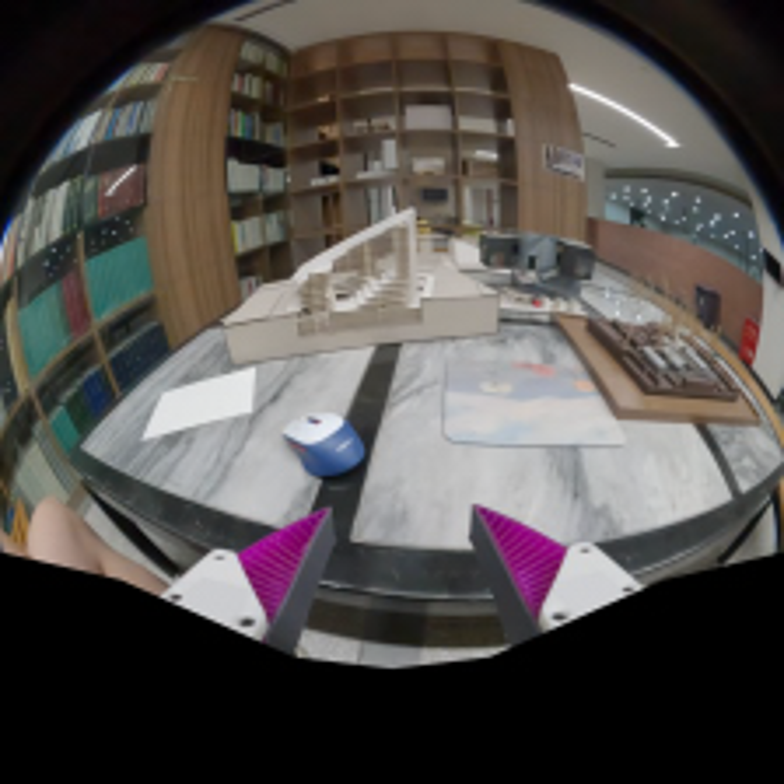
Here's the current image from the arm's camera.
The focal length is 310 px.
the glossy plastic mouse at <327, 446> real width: 0.065 m
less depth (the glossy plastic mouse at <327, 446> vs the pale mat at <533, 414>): the glossy plastic mouse
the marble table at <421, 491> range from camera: 0.294 m
